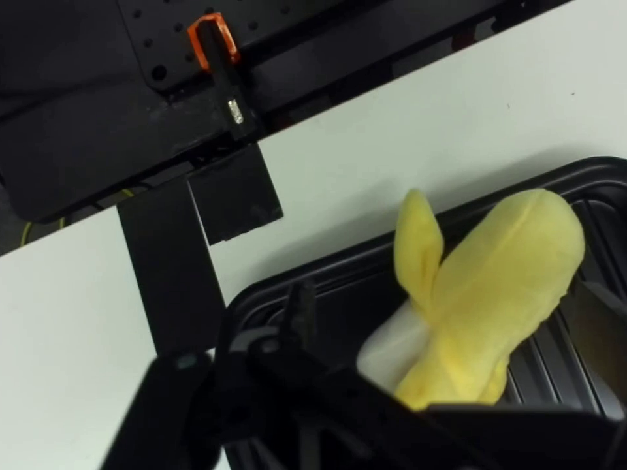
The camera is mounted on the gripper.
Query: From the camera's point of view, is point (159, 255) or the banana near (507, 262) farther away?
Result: Point (159, 255)
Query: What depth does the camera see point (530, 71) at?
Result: 263 mm
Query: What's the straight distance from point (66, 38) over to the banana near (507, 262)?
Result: 380 mm
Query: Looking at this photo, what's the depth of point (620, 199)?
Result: 225 mm
